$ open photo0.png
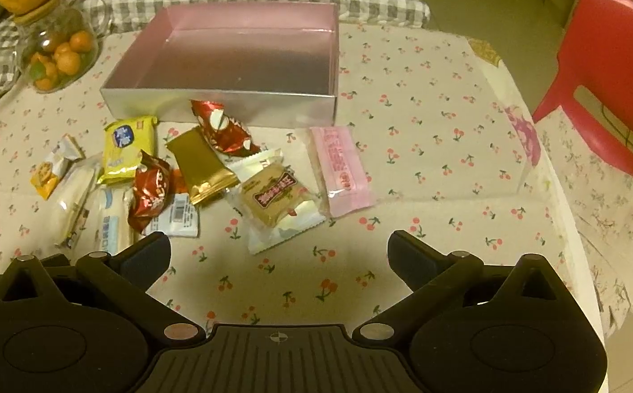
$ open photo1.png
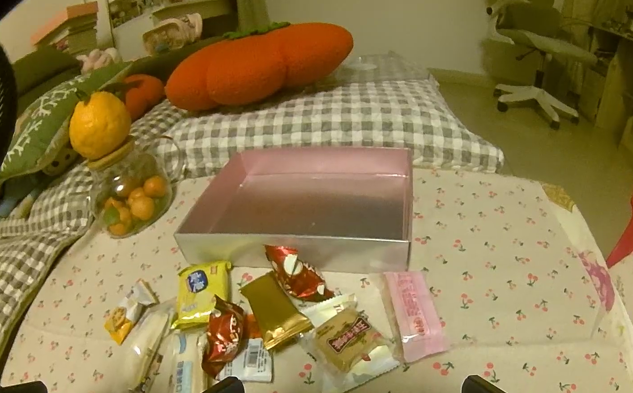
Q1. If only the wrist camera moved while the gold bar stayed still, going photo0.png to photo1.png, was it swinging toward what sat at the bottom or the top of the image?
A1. the top

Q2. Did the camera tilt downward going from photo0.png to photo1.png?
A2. no

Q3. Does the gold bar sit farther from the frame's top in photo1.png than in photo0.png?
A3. yes

